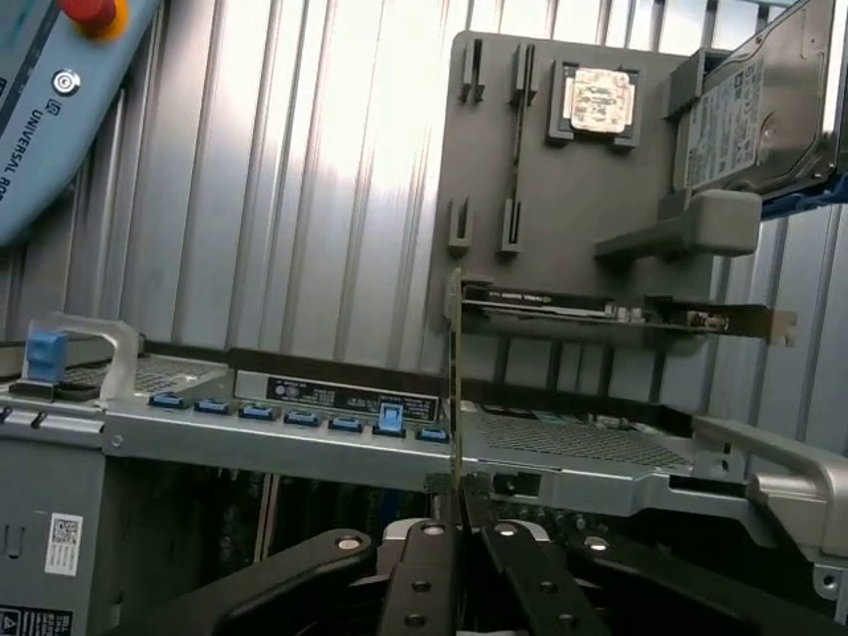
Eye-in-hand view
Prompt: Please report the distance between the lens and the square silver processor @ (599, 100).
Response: 14.3 inches

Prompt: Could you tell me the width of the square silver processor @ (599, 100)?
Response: 1.9 inches

